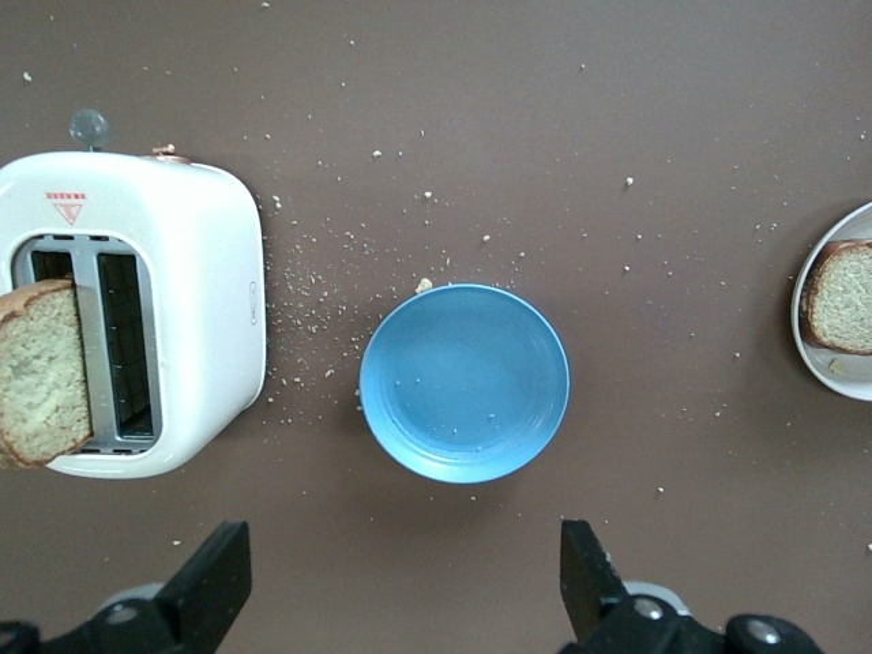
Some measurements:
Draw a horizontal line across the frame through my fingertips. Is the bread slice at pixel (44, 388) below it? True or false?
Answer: False
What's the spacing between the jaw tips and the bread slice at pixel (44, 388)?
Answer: 28.5 centimetres
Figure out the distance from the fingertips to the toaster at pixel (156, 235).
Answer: 26.6 centimetres
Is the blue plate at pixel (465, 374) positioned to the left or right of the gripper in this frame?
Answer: Right
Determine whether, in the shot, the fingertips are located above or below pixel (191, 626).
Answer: Above
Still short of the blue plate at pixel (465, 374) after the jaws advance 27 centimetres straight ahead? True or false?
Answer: True
